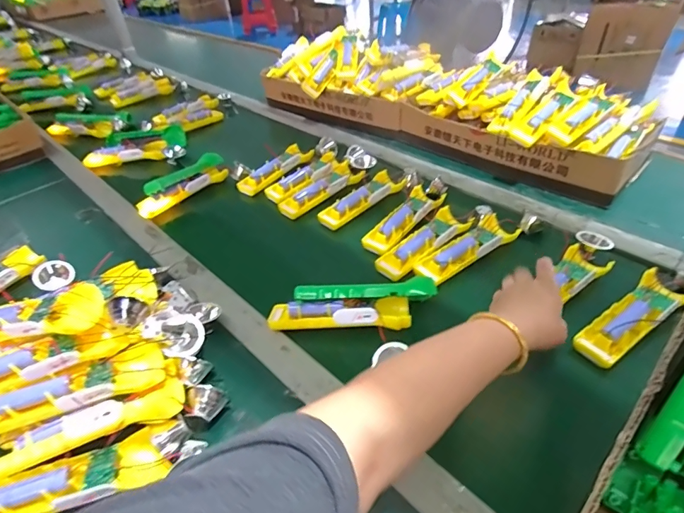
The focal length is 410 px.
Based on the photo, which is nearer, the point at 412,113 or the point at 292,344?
the point at 292,344

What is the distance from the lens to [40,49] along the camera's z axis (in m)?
1.639

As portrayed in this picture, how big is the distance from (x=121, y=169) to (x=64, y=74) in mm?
742

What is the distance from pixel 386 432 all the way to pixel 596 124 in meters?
0.618

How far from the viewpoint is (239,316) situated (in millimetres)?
506

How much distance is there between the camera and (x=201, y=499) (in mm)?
186

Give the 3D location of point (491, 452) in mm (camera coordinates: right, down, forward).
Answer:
(166, 218, 458)

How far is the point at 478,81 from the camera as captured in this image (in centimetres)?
74.2

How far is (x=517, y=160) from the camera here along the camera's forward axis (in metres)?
0.692

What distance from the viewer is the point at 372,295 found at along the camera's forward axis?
0.482m

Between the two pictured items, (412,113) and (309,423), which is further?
(412,113)

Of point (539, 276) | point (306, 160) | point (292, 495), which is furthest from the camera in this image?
point (306, 160)

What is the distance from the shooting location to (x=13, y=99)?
119.1 cm

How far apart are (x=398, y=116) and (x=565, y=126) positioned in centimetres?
30.8

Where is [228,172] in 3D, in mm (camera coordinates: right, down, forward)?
(-211, -157, 768)

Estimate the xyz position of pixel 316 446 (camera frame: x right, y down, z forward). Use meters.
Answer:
(-0.014, 0.104, 0.226)

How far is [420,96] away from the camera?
788 millimetres

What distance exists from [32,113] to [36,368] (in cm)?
102.8

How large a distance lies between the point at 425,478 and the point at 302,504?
0.191 meters

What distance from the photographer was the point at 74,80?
1360 millimetres

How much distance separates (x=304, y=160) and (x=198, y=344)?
441 mm

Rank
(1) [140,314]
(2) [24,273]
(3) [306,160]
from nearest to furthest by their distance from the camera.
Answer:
(1) [140,314] → (2) [24,273] → (3) [306,160]

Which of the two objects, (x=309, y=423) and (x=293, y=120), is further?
(x=293, y=120)
